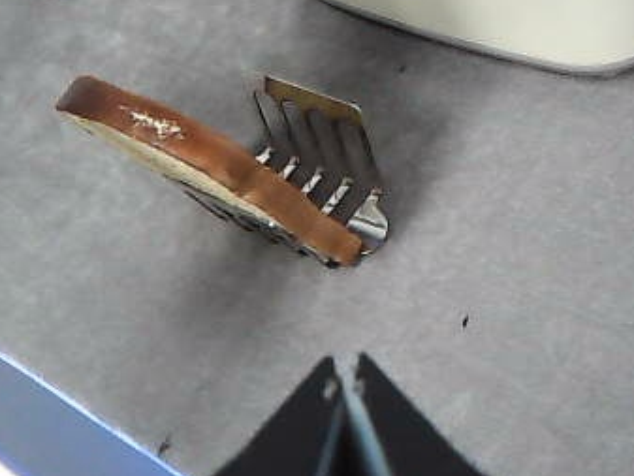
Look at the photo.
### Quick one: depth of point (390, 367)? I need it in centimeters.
Point (390, 367) sits about 41.2 centimeters away.

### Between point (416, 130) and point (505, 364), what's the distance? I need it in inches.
roughly 5.7 inches

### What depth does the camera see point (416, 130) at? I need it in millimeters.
Estimated at 471 millimeters.

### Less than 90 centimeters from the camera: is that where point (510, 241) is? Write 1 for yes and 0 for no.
1

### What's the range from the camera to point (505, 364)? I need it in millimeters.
394 millimeters, roughly.

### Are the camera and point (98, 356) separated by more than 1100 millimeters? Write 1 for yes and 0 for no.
0

